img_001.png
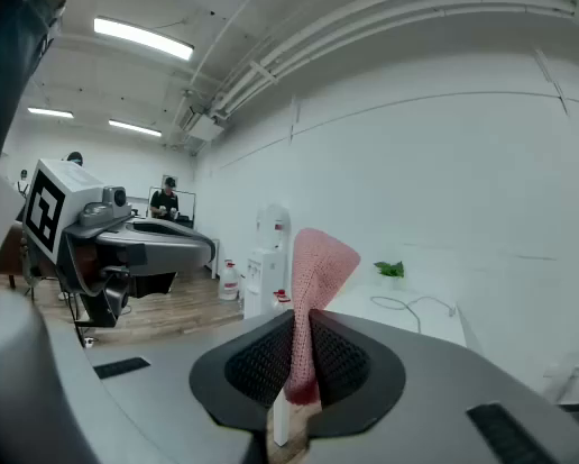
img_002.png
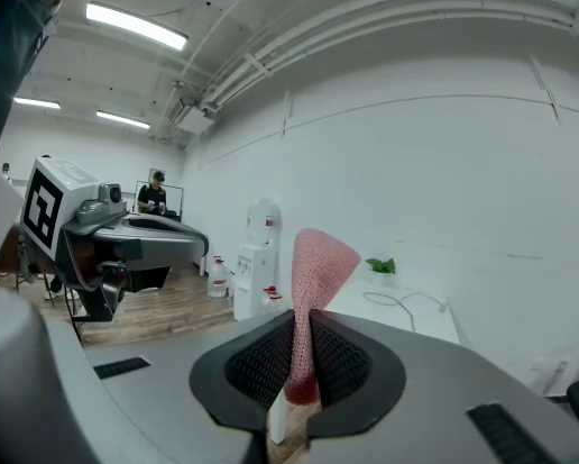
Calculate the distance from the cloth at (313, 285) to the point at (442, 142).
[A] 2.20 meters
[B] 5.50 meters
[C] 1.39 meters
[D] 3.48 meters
[C] 1.39 meters
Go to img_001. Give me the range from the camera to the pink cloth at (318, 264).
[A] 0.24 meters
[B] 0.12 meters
[B] 0.12 meters
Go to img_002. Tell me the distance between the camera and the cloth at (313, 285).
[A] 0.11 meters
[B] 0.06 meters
[A] 0.11 meters
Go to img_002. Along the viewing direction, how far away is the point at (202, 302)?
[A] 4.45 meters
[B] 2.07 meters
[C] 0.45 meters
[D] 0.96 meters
[B] 2.07 meters
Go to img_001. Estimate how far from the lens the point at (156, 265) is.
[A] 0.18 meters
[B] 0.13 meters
[B] 0.13 meters
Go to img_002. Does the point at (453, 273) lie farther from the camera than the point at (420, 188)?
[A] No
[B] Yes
[A] No
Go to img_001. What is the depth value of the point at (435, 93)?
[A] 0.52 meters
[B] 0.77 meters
[B] 0.77 meters
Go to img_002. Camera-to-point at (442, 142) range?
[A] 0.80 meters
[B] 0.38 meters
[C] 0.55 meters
[A] 0.80 meters
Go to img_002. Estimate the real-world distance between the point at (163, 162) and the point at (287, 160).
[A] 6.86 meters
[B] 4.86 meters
[B] 4.86 meters
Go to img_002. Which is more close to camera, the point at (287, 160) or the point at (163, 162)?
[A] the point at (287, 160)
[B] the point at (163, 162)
[A] the point at (287, 160)
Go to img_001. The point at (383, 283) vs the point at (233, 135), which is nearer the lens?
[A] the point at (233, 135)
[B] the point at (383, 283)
[B] the point at (383, 283)
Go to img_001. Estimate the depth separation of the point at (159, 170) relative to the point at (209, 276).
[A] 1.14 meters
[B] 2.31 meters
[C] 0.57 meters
[A] 1.14 meters
